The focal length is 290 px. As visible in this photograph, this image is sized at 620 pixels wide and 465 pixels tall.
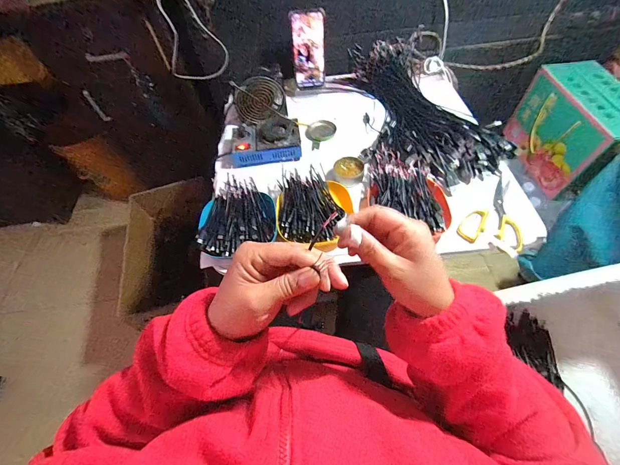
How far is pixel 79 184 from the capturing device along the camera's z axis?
4.308ft

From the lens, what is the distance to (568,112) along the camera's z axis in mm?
779

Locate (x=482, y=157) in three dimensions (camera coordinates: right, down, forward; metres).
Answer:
(0.326, -0.142, 0.542)

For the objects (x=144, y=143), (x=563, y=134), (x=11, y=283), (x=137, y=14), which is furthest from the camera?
(x=11, y=283)

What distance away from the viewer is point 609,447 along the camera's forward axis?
53.4 cm

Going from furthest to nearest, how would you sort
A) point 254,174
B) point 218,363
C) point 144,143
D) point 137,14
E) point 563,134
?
point 144,143 → point 563,134 → point 137,14 → point 254,174 → point 218,363

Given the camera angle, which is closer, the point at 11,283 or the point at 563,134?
the point at 563,134

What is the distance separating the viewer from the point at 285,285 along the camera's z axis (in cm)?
23.8

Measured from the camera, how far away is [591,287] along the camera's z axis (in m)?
0.45

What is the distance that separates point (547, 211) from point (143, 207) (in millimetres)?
1305

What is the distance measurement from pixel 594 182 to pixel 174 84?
42.39 inches

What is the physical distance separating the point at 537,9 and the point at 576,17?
12.0 cm

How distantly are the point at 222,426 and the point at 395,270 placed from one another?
8.35 inches

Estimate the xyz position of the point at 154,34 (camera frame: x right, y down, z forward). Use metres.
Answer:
(-0.381, -0.486, 0.708)

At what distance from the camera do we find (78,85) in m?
0.81

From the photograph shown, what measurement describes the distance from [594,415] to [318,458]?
66.3cm

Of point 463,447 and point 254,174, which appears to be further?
point 254,174

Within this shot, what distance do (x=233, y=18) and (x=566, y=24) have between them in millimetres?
857

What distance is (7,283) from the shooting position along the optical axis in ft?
3.74

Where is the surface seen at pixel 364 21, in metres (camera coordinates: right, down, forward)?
(0.138, -0.536, 0.733)

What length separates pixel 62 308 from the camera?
1247 millimetres

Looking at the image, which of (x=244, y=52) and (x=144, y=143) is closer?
(x=244, y=52)

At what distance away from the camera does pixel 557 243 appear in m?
0.73
